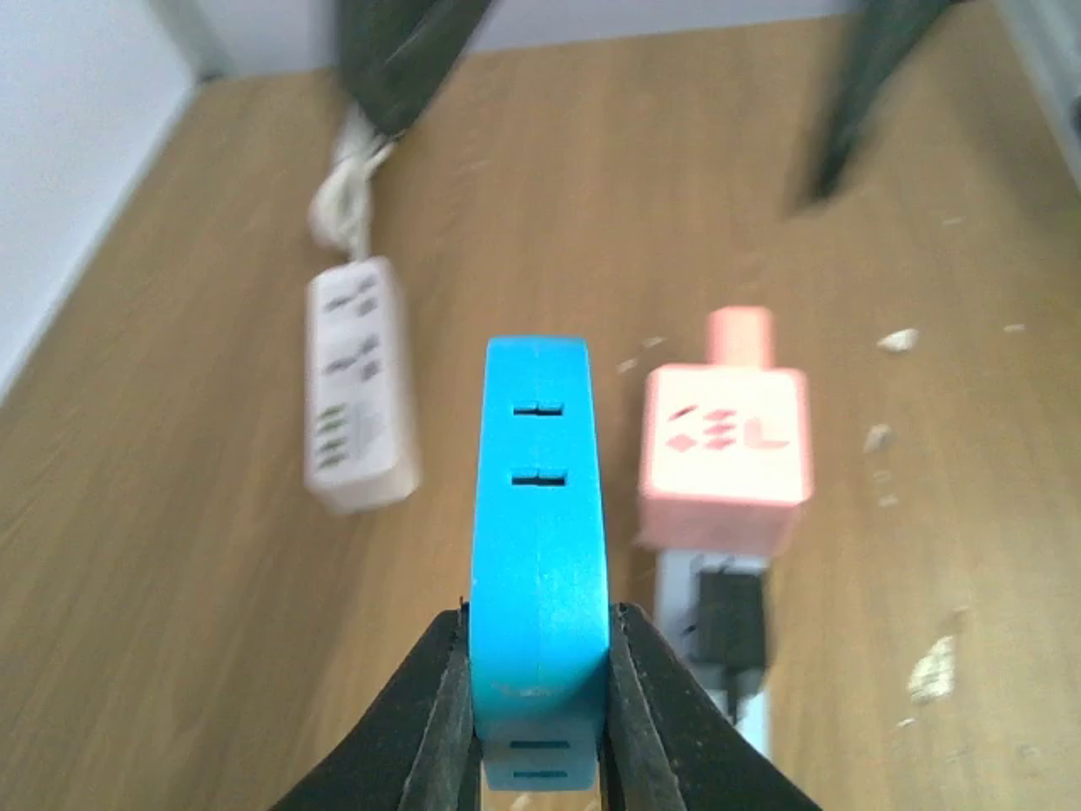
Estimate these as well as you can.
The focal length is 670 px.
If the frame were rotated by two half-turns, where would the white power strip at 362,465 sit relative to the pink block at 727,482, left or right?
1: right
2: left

2: left

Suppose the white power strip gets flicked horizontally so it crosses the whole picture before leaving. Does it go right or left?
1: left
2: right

2: right

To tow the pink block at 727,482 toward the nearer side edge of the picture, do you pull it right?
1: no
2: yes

2: yes

